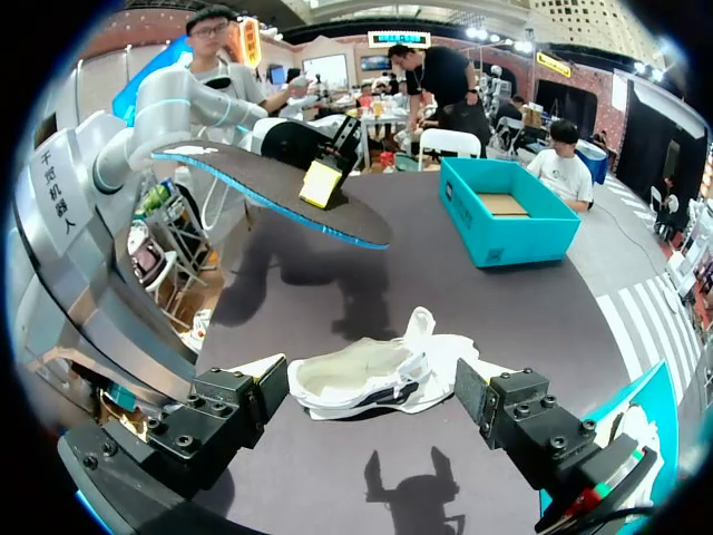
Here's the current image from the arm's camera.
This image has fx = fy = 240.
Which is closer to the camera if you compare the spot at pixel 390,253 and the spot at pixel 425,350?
the spot at pixel 425,350

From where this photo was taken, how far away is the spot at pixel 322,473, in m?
around 0.25 m

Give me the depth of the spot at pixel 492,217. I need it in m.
around 0.42 m

